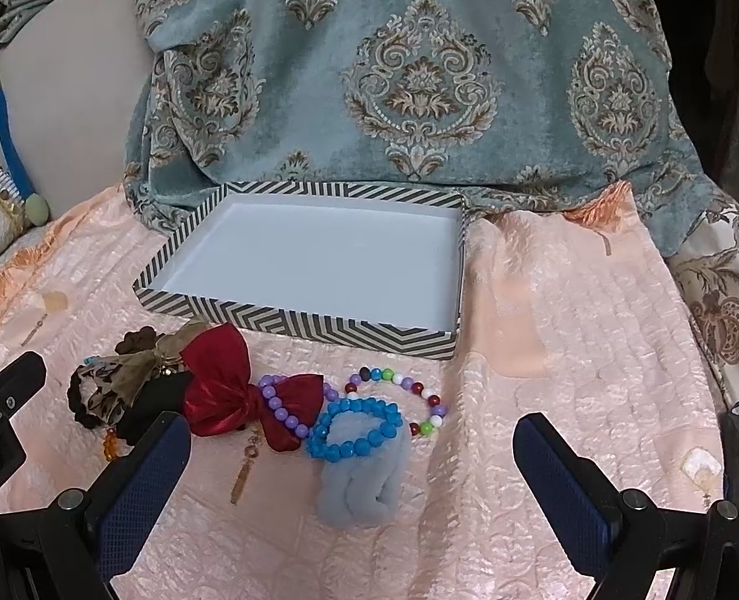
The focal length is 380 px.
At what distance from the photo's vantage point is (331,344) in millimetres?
334

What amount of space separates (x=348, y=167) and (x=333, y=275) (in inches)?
7.28

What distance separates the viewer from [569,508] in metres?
0.07

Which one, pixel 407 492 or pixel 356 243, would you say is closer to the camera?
pixel 407 492

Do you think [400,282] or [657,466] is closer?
[657,466]

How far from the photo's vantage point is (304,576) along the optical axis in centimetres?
18.5

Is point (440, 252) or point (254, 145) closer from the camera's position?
point (440, 252)

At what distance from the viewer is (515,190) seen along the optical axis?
1.671 ft

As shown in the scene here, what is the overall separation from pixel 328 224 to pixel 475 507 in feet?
1.19

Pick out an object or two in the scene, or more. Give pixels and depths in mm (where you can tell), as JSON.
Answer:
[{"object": "shallow striped box", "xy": [318, 324], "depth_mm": 319}, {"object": "red bow", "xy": [222, 386], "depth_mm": 252}, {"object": "blue bead bracelet", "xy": [356, 429]}, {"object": "multicoloured bead bracelet", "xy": [396, 395]}, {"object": "quilt", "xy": [561, 339], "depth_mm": 333}, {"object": "pale blue scrunchie", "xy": [362, 482], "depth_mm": 201}]

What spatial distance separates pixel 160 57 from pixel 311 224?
0.37 metres

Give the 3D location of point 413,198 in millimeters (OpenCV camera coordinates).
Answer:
(56, -127, 468)

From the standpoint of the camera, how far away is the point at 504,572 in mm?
181

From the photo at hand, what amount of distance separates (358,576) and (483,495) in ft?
0.31

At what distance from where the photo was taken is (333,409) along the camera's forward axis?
257mm

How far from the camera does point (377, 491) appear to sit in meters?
0.20

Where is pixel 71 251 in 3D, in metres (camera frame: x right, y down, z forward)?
(-0.450, -0.077, 0.451)

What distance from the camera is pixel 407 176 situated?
1.647 feet
